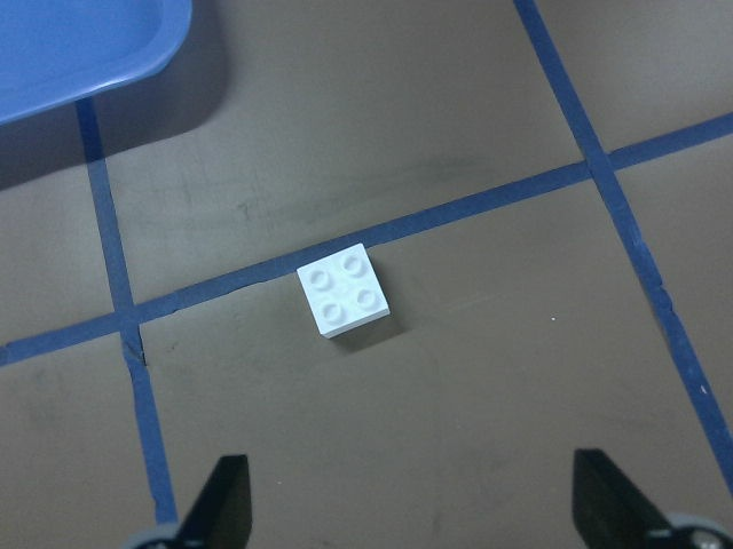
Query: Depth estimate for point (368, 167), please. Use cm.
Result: From the viewpoint of this photo, point (368, 167) is 27 cm away.
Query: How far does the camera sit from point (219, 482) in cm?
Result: From the lens, point (219, 482) is about 13 cm away.
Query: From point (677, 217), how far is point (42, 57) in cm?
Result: In the real scene, point (677, 217) and point (42, 57) are separated by 34 cm, point to point.
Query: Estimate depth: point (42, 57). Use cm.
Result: The range from the camera to point (42, 57) is 30 cm.
